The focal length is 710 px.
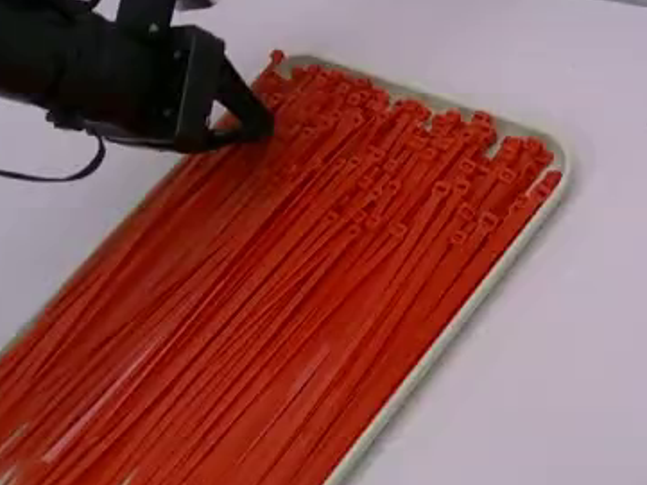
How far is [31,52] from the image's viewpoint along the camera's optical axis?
14.02 inches

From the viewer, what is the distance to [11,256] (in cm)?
55.9

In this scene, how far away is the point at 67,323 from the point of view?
475 millimetres

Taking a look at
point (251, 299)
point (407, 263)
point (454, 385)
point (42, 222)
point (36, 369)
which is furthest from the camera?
point (42, 222)

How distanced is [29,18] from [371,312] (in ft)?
0.732

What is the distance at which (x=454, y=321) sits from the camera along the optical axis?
0.348 meters

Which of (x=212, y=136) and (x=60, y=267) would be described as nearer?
(x=212, y=136)

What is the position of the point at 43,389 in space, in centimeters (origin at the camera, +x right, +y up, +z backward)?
(-17.6, -9.3, -45.4)

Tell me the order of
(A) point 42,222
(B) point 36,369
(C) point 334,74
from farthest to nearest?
(A) point 42,222, (C) point 334,74, (B) point 36,369

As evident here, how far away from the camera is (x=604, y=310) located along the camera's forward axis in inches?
12.91

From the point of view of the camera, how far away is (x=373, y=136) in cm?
45.2

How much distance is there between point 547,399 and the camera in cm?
31.4

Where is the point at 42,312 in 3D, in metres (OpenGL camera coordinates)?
(-0.193, -0.049, -0.497)

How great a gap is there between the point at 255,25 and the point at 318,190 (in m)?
0.230

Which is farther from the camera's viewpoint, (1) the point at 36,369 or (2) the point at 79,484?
(1) the point at 36,369

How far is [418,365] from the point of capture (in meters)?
0.344

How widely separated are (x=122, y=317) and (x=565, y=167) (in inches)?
11.24

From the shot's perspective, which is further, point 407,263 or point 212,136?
point 212,136

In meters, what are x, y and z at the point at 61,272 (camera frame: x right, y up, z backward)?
(-0.188, -0.023, -0.522)

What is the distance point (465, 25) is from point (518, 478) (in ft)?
1.057

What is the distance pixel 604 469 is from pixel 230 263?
24.8 centimetres

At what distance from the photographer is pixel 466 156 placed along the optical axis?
408 mm

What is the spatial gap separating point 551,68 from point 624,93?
5.3 centimetres
